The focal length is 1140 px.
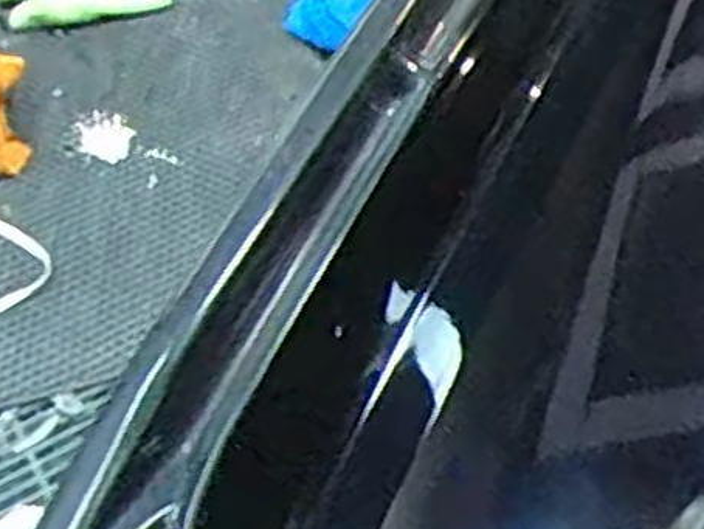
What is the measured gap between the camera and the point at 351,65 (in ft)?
1.55

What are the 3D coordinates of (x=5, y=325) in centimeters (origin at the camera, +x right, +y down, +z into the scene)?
(-29.7, 5.2, 97.2)

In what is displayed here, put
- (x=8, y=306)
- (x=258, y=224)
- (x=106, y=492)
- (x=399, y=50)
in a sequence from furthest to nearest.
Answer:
(x=8, y=306)
(x=399, y=50)
(x=258, y=224)
(x=106, y=492)

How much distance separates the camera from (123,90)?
3.622 ft

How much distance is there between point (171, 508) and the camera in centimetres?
39.1

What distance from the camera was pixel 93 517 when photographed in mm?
384

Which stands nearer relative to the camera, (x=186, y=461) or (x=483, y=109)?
(x=186, y=461)

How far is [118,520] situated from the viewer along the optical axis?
1.264 ft

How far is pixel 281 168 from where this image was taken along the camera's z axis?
444 millimetres

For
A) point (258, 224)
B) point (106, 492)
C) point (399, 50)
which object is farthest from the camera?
point (399, 50)

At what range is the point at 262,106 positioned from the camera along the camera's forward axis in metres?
1.07

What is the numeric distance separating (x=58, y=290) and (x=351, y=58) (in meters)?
0.59

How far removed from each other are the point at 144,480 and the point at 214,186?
0.67 metres

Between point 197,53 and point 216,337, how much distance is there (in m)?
0.74

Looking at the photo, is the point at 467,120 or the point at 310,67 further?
the point at 310,67

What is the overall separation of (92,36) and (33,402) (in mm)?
400

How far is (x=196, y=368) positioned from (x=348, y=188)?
0.326 ft

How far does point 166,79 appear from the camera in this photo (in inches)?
43.12

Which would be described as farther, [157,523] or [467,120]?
[467,120]

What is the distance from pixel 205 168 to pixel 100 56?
0.587ft

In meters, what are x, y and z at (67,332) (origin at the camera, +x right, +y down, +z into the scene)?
(-0.244, 0.058, 0.971)

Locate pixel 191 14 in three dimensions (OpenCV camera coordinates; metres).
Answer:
(-0.164, -0.254, 1.156)

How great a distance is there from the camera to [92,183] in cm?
104.0
